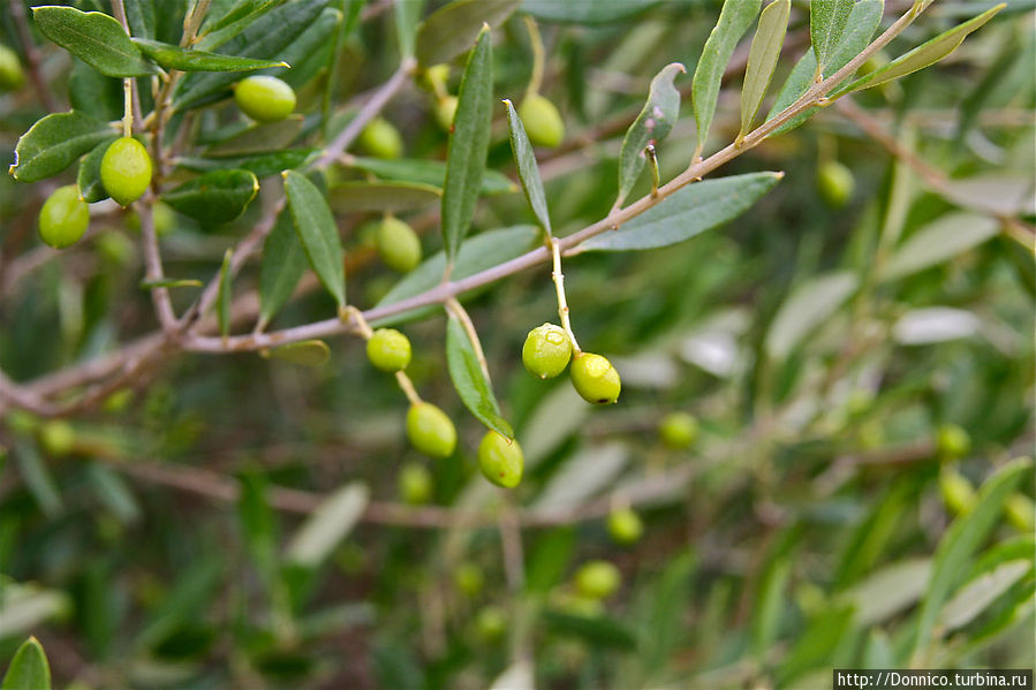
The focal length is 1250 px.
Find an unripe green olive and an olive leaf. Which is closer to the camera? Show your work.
Unripe green olive: pixel (126, 171), depth ~ 29.9 cm
Olive leaf: pixel (467, 144), depth ~ 33.7 cm
Comparison: 29.9 < 33.7
Closer: unripe green olive
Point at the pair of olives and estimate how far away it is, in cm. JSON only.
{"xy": [583, 364], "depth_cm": 30.3}
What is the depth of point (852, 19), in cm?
30.1
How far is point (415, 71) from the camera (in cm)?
39.0
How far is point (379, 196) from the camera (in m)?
0.37
